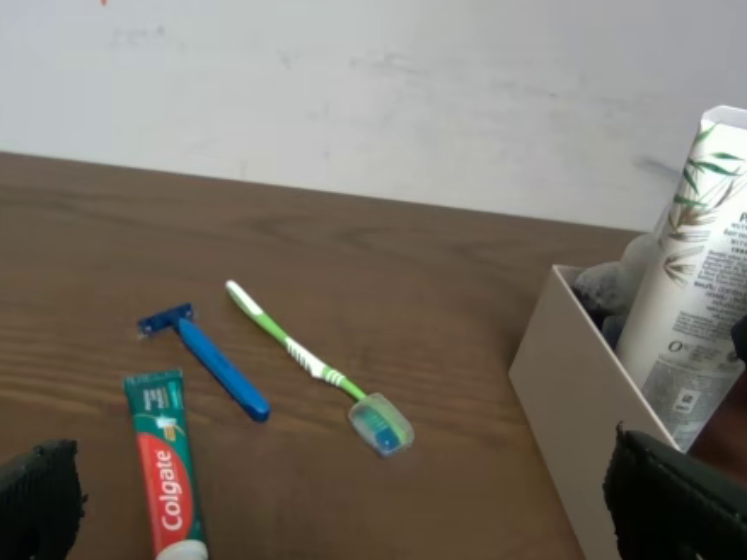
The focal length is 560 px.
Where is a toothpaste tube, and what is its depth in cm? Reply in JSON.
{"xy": [152, 390], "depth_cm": 31.9}
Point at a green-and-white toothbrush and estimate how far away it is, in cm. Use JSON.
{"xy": [376, 419], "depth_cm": 32.0}
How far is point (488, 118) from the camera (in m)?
0.58
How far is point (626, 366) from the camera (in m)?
0.28
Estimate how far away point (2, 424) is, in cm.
29.5
